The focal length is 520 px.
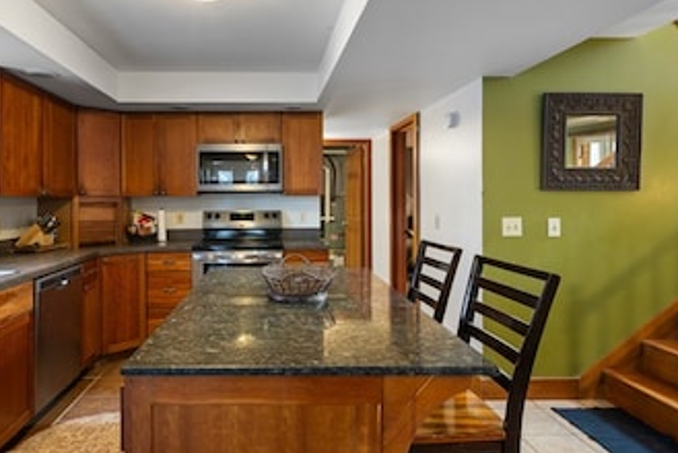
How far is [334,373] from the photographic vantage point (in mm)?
1248

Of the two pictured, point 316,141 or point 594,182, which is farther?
point 316,141

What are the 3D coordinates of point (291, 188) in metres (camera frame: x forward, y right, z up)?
(4.61, -0.46, 0.35)

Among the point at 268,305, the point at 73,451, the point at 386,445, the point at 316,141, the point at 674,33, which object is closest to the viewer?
the point at 386,445

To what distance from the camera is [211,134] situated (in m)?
4.42

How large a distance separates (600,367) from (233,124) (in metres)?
3.20

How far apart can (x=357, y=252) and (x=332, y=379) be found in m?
5.26

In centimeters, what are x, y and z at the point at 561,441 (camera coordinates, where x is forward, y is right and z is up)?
(301, 111, -111)

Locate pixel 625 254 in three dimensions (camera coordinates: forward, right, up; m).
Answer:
(3.61, 1.72, -0.16)

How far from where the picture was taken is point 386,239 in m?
6.00

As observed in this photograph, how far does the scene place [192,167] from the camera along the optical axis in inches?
173

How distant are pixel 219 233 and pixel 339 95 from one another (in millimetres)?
1751

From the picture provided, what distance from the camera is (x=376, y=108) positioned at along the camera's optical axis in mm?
4536

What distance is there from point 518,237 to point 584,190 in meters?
0.50

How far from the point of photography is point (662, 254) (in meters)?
3.64

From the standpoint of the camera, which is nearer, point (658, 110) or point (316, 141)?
point (658, 110)

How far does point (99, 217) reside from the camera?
4.20 metres

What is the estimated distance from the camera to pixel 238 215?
15.8 ft

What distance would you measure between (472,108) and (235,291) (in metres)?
2.25

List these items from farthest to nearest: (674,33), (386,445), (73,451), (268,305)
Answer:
1. (674,33)
2. (73,451)
3. (268,305)
4. (386,445)

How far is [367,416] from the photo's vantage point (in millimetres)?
1296

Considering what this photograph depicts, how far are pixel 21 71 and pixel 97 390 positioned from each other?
2.13 metres

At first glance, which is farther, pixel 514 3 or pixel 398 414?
pixel 514 3
